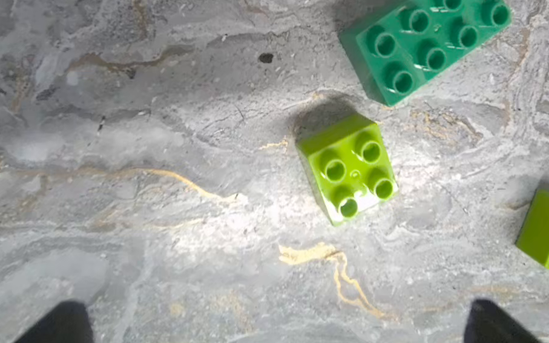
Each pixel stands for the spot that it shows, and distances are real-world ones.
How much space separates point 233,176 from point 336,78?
5.8cm

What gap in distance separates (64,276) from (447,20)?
177 mm

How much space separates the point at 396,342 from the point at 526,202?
0.092m

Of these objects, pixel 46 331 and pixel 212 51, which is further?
pixel 212 51

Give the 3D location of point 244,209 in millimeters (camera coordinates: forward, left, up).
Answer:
(178, 13, -13)

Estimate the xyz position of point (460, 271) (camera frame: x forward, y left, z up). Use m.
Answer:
(0.213, -0.093, -0.045)

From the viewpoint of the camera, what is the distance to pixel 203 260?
182 mm

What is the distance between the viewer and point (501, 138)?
0.639ft

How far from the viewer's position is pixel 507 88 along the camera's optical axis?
0.187 meters

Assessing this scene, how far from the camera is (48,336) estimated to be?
3.54 inches

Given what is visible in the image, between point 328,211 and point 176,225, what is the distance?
62mm

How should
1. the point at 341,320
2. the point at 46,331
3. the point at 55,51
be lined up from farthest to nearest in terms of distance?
1. the point at 341,320
2. the point at 55,51
3. the point at 46,331

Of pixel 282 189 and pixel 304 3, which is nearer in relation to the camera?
pixel 304 3

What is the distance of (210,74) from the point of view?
15.7 centimetres

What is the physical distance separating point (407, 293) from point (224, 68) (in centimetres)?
13.6

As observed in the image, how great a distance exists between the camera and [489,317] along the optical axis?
0.096 meters

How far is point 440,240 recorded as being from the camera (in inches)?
8.06

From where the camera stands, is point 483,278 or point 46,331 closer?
point 46,331

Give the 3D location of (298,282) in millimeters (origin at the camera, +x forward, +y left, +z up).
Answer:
(195, -11, -45)

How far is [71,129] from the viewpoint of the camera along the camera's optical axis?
15.4 centimetres

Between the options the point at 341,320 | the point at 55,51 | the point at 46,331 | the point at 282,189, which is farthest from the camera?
the point at 341,320

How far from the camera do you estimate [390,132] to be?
18.2 cm

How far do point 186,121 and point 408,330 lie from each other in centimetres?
14.7
